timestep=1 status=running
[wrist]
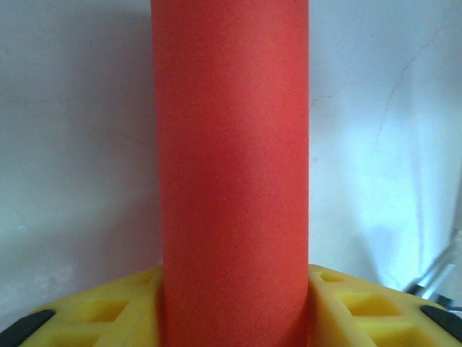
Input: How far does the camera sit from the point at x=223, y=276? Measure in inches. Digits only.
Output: 2.4
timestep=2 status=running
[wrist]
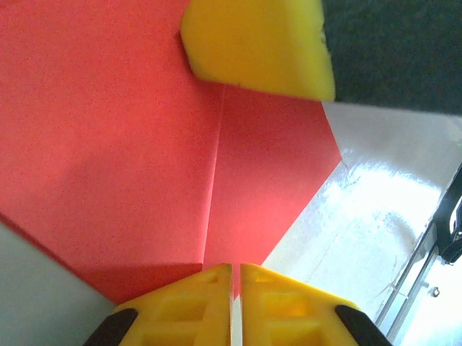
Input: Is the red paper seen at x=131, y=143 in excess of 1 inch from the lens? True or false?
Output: true
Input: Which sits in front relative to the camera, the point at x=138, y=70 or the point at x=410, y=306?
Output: point at x=138, y=70
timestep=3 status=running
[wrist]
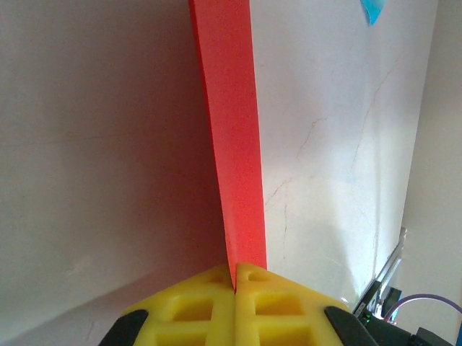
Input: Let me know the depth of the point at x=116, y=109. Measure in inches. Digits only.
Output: 3.7
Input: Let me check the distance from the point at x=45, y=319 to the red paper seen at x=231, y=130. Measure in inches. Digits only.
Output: 3.9
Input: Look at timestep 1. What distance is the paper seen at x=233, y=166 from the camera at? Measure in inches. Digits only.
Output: 2.3
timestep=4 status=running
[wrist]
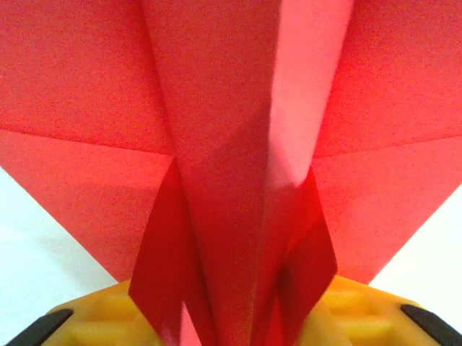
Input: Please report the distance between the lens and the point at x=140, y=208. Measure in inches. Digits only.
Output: 3.5
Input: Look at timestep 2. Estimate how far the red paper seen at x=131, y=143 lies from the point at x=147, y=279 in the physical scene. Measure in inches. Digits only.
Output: 1.5
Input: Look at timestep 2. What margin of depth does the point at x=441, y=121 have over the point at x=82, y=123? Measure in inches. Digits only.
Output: 5.6
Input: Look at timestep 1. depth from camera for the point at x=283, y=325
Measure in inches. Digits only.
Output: 2.5
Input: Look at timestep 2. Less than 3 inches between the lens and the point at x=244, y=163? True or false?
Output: false
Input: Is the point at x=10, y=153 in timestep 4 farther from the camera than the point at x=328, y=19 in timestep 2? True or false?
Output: true
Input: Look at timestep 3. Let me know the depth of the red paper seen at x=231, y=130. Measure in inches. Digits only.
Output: 5.2
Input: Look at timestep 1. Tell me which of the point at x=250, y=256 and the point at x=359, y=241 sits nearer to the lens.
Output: point at x=250, y=256
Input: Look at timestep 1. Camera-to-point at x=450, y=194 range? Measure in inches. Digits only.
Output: 17.7
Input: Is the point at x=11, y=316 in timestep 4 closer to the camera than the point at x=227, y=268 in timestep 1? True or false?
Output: false
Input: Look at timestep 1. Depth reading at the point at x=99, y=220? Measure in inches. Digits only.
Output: 4.6
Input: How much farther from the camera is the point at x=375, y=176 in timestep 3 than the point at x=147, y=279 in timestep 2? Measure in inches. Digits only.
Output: 10.7
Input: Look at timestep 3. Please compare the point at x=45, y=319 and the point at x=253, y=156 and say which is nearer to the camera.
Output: point at x=45, y=319
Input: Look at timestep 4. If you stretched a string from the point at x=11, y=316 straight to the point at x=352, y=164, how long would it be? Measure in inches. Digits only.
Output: 4.9
